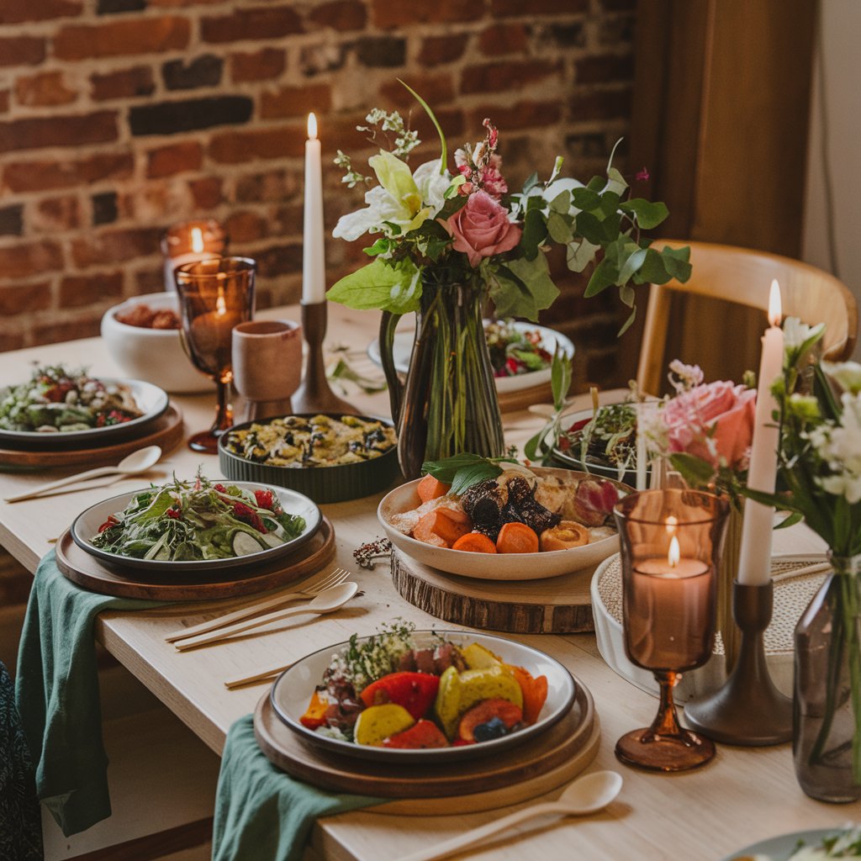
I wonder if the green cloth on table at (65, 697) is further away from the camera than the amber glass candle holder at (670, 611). yes
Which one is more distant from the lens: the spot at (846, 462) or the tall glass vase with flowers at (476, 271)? the tall glass vase with flowers at (476, 271)
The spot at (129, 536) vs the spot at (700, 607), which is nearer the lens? the spot at (700, 607)
